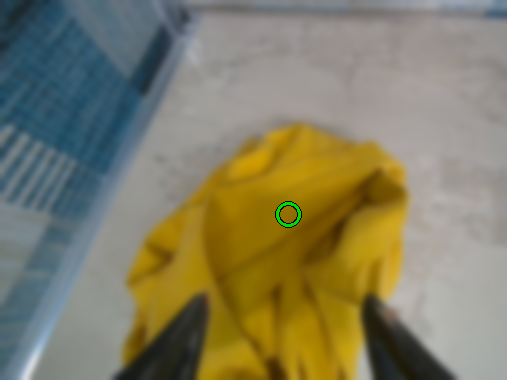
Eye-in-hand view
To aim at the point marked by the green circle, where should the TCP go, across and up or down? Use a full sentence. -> You point straight at the point marked by the green circle after moving 0.4cm to the right and 0.3cm up.
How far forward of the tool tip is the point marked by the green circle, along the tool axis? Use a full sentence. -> The gripper's remaining advance to be level with the point marked by the green circle is 6.3cm.
